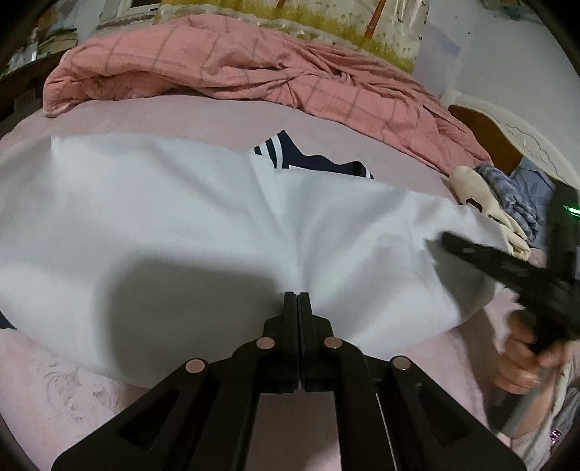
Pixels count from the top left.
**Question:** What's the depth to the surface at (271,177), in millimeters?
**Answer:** around 180 millimeters

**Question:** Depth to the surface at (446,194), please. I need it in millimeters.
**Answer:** around 459 millimeters

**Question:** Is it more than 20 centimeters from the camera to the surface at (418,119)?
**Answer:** yes

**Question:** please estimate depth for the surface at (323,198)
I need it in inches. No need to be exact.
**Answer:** around 7 inches

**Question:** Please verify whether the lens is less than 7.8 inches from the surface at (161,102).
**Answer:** no

